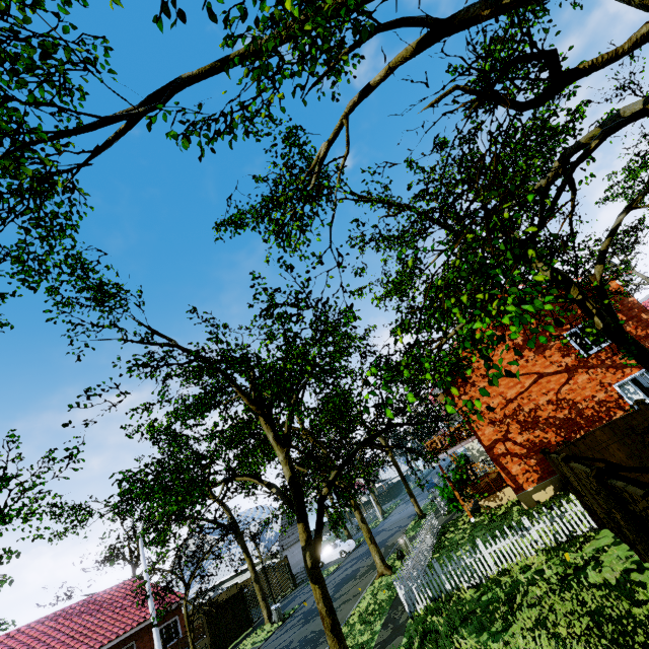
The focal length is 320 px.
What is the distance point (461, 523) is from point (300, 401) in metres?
15.9

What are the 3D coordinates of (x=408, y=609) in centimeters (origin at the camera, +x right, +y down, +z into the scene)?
(298, 1016, 1155)

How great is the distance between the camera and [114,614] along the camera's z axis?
23.1 m

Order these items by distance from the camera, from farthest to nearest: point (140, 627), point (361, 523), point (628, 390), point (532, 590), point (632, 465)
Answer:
point (140, 627)
point (361, 523)
point (628, 390)
point (632, 465)
point (532, 590)

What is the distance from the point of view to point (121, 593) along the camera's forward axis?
2570 cm

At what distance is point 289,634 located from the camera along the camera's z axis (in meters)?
17.8

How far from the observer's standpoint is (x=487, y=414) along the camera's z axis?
16906mm

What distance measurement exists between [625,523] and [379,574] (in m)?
15.7

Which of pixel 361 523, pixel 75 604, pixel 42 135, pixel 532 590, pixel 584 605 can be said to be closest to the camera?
pixel 42 135

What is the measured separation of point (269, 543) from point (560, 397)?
3127 centimetres

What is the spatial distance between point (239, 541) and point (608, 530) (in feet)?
75.7

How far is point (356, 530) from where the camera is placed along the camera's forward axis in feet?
147

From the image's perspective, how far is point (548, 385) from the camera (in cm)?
1617

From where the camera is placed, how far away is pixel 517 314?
3.98 metres

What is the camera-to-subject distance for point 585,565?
28.8 ft

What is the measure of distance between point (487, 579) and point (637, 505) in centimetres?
749

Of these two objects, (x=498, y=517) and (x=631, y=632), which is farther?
(x=498, y=517)

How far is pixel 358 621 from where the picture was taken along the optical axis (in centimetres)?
1419

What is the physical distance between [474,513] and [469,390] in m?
8.76

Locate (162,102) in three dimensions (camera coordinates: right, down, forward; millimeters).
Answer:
(-2958, -4052, 5934)

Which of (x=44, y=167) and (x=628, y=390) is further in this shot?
(x=628, y=390)

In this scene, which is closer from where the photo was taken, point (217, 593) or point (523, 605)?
point (523, 605)

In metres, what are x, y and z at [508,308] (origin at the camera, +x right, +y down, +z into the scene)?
(2.30, -0.20, 4.05)
